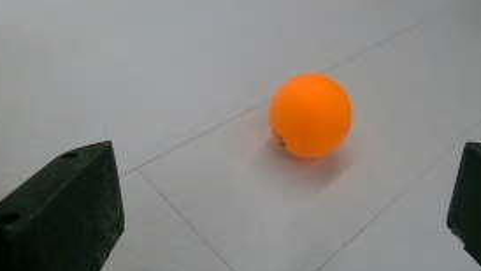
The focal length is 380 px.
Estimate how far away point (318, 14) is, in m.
0.298
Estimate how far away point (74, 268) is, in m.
0.075
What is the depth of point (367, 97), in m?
0.235
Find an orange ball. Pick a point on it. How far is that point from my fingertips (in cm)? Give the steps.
Where the fingertips would meet: at (277, 177), depth ≈ 10.8 cm
Orange ball: at (309, 109), depth ≈ 16.9 cm
Forward = object depth - fingertip depth = 16.9 - 10.8 = 6.1 cm
Right of the fingertips ≈ 1.7 cm
Down from the fingertips ≈ -3.2 cm
Distance = √(forward² + right² + down²) = √(6.1² + 1.7² + (-3.2)²) = 7.1 cm
